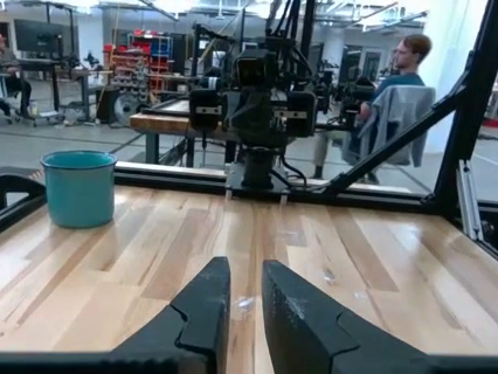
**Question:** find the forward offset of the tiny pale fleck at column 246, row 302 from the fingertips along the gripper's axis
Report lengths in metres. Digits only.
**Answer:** 0.267

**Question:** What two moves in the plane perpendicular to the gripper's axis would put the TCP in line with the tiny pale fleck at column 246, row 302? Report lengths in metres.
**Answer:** 0.023 to the right, then 0.181 down

